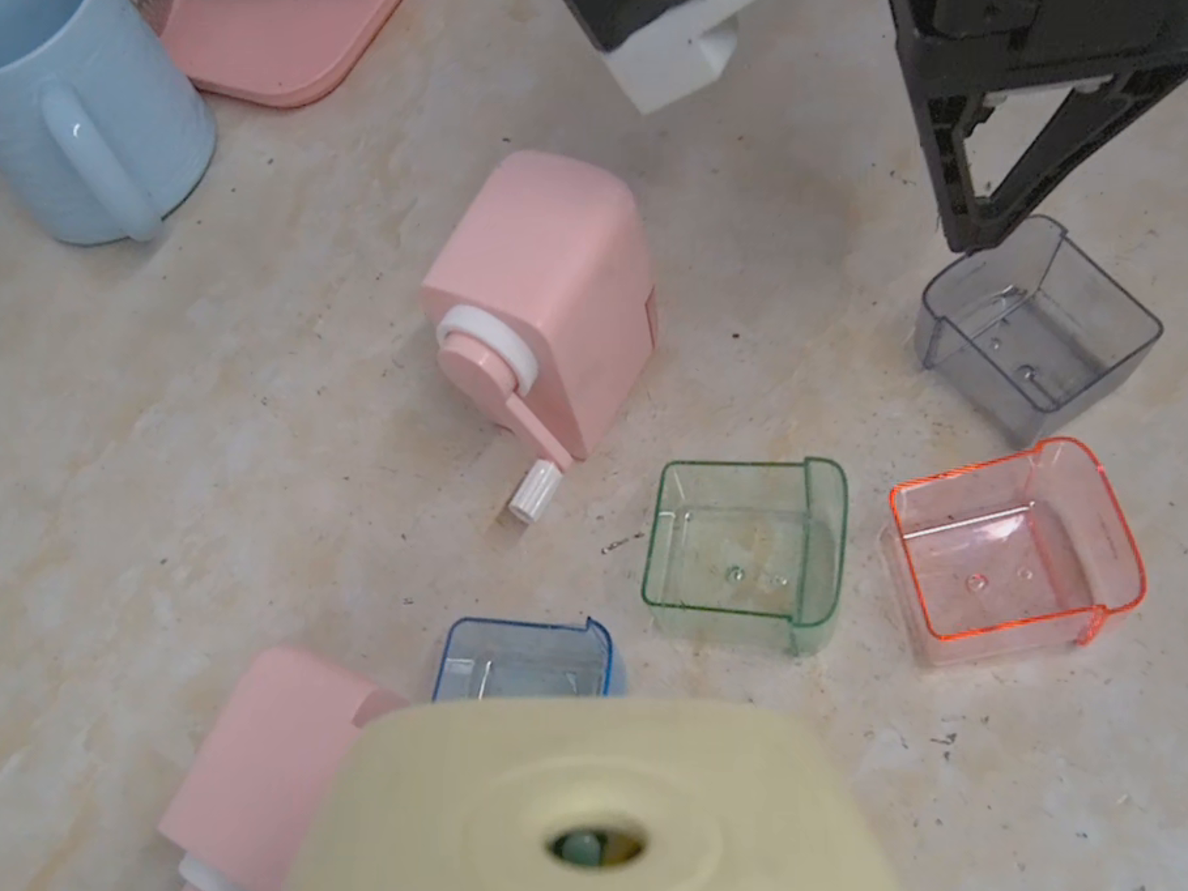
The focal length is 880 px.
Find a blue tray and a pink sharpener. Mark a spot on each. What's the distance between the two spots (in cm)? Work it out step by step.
Blue tray: pixel (519, 656), depth ≈ 29.2 cm
Pink sharpener: pixel (267, 774), depth ≈ 23.8 cm
Offset across the image ≈ 6.9 cm
Depth offset = 29.2 - 23.8 = 5.4 cm
Straight-line distance = sqrt(offset across the image^2 + depth offset^2) = sqrt(6.9^2 + 5.4^2) = 8.8 cm
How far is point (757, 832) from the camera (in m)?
0.070
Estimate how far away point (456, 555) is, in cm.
31.9
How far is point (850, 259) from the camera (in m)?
0.342
